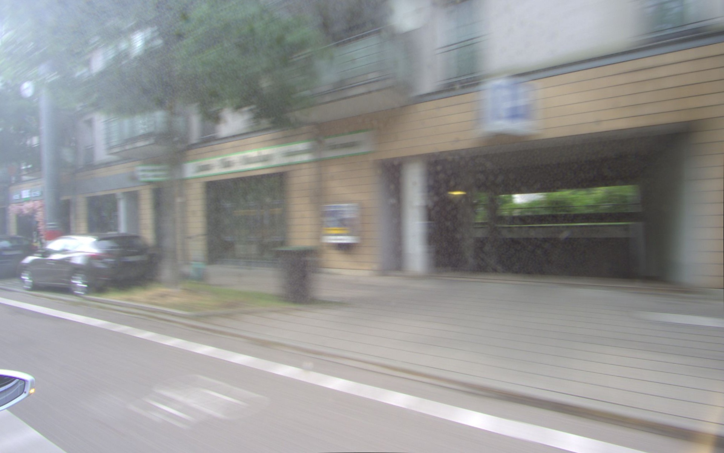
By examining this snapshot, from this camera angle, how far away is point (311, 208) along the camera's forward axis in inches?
430

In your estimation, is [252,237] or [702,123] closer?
[702,123]

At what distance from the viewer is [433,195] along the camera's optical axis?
1355cm

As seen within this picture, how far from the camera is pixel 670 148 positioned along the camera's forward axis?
29.2 ft

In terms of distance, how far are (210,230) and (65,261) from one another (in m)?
5.06

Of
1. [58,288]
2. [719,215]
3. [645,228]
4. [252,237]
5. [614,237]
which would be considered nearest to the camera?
[719,215]

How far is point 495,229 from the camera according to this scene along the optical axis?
1655cm

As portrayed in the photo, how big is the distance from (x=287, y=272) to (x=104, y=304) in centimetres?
406

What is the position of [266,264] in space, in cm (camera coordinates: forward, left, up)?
(1250, 323, -101)

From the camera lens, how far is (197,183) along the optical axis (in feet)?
45.1

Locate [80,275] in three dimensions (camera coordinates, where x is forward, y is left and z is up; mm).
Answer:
(8695, 6627, -940)

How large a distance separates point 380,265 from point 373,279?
69 cm

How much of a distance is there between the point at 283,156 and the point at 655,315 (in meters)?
9.63

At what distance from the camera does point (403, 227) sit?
11332mm

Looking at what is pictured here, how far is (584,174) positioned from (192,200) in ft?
50.2

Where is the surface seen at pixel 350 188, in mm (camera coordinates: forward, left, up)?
(10212, 330, 1190)

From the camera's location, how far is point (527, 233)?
65.5ft

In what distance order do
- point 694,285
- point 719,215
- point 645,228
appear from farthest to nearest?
point 645,228 > point 694,285 > point 719,215

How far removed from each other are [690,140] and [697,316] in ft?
13.5

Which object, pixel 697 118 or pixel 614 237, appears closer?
pixel 697 118

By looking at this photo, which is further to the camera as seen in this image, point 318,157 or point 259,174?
point 259,174

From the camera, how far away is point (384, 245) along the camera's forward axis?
10299 millimetres

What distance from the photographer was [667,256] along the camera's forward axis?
10153mm
